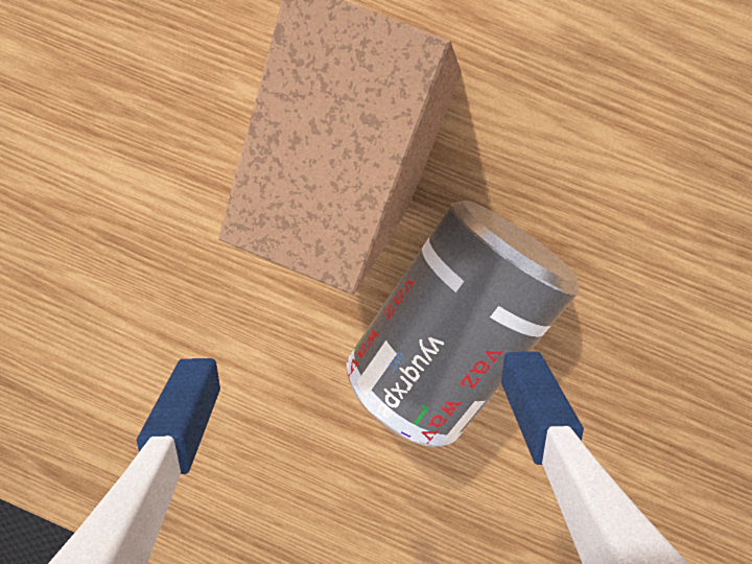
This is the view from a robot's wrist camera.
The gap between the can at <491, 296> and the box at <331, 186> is 17 millimetres.
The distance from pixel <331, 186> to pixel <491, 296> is 107 millimetres.
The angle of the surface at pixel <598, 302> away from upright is 90°.
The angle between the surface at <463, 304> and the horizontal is 16°.
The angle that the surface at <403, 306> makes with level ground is 55°.
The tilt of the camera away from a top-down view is 21°.
